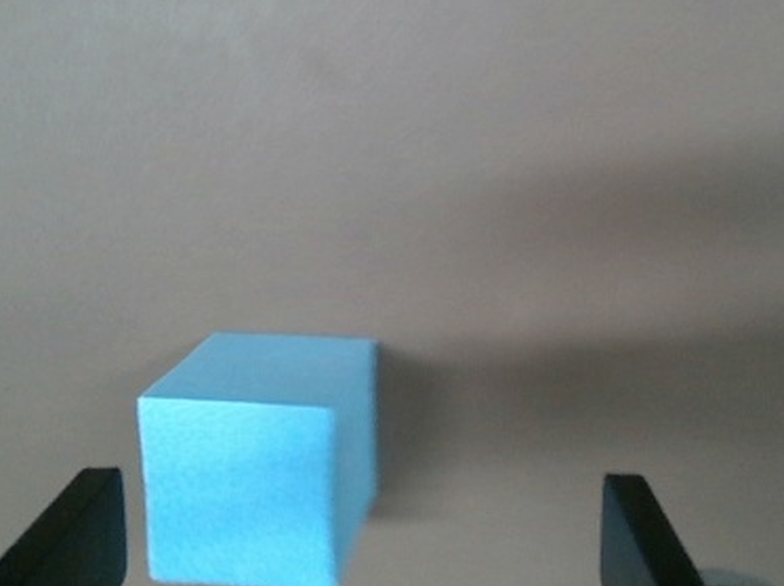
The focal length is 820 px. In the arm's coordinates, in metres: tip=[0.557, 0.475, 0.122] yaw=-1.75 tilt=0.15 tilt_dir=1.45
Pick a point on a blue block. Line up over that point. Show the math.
Blue block: at (255, 465)
Going straight down, the gripper lands at: (441, 318)
Offset right in the image: about -0.044 m
Offset up in the image: about -0.022 m
Image right, in the arm's axes = (cos(yaw), sin(yaw)) = (cos(-1.75), sin(-1.75)) = (-0.178, -0.984)
Image up, in the arm's axes = (-sin(yaw), cos(yaw)) = (0.984, -0.178)
Move = offset right * image right + offset up * image up = -0.044 * (-0.178, -0.984) + (-0.022) * (0.984, -0.178) = (-0.014, 0.047) m
New position = tip + move = (0.557, 0.475) + (-0.014, 0.047) = (0.543, 0.522) m
Length of the move = sqrt((-0.014)^2 + 0.047^2) = 0.049 m
Lined up to begin with (within 0.02 m)? 0.049 >= 0.02, so no
